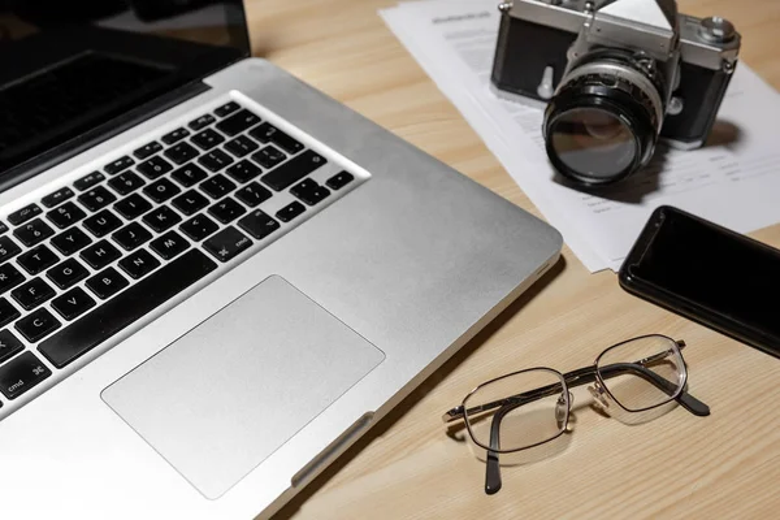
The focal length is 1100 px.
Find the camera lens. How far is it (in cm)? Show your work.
Position in the image: (603, 118)
Endpoints: (575, 180), (633, 56)
Apparent span = √((633 − 575)² + (180 − 56)²) = 137 px
Actual span ≈ 7.6 cm
Distance = focal length × actual span / apparent span = 1100 × 7.6 / 137 = 61.0 cm
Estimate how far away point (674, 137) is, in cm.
67.2
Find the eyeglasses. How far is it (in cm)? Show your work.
Position in the image: (551, 397)
Endpoints: (445, 420), (684, 363)
Apparent span = √((684 − 445)² + (420 − 363)²) = 246 px
Actual span ≈ 12.0 cm
Distance = focal length × actual span / apparent span = 1100 × 12.0 / 246 = 53.7 cm
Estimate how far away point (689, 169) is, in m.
0.660
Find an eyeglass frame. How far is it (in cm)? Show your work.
Position in the image: (567, 397)
Endpoints: (442, 420), (687, 365)
Apparent span = √((687 − 442)² + (420 − 365)²) = 251 px
Actual span ≈ 12.3 cm
Distance = focal length × actual span / apparent span = 1100 × 12.3 / 251 = 53.9 cm
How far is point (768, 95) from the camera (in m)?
0.720
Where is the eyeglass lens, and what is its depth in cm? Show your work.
Position in the image: (518, 410)
Endpoints: (467, 425), (567, 394)
Apparent span = √((567 − 467)² + (425 − 394)²) = 105 px
Actual span ≈ 5.1 cm
Distance = focal length × actual span / apparent span = 1100 × 5.1 / 105 = 53.4 cm
